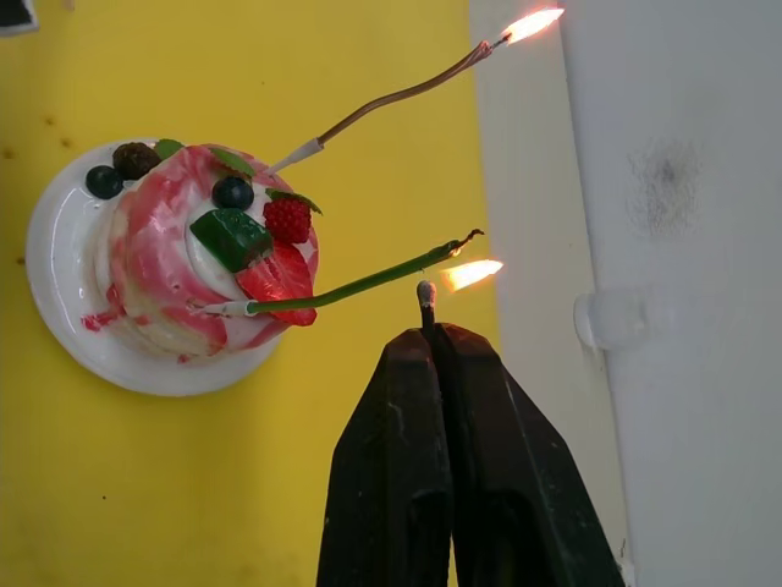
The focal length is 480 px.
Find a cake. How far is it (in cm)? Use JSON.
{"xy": [155, 272], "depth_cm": 16.6}
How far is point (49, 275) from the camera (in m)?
0.187
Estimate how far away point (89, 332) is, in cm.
19.3
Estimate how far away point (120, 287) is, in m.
0.177
